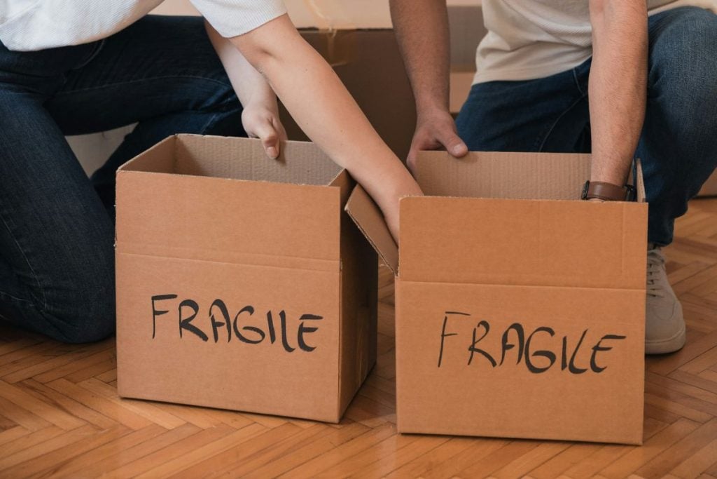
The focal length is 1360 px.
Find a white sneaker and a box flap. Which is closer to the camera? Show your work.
White sneaker: pixel (662, 308), depth ≈ 223.2 cm
Box flap: pixel (233, 204), depth ≈ 189.2 cm
Depths: 189.2 < 223.2
Closer: box flap
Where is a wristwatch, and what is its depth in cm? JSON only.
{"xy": [607, 191], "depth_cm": 197.4}
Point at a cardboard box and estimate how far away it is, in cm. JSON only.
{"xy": [516, 300], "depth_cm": 186.3}
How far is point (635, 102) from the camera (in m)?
2.022
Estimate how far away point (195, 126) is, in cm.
242.2
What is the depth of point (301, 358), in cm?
193.3
